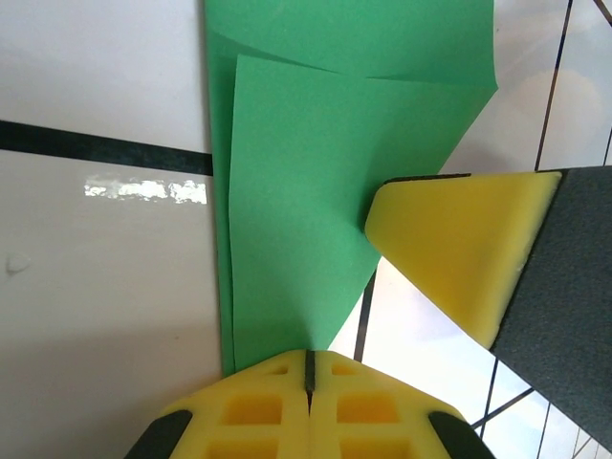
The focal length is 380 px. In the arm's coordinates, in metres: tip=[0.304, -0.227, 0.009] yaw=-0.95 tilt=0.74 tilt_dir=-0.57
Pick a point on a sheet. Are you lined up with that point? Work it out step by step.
Sheet: at (301, 201)
Where the gripper would land if lowered straight down: (303, 365)
Error right in the picture ~ -0.001 m
Error up in the picture ~ 0.041 m
Picture right, in the arm's axes = (cos(yaw), sin(yaw)) = (cos(-0.95), sin(-0.95)) = (0.582, -0.813)
Picture up, in the arm's axes = (-sin(yaw), cos(yaw)) = (0.813, 0.582)
Move = error right * picture right + error up * picture up = -0.001 * (0.582, -0.813) + 0.041 * (0.813, 0.582) = (0.033, 0.025) m
Goal = tip + move = (0.304, -0.227) + (0.033, 0.025) = (0.337, -0.202) m
Length of the move = sqrt(0.033**2 + 0.025**2) = 0.041 m
Lined up (within 0.02 m)? 0.041 >= 0.02, so no
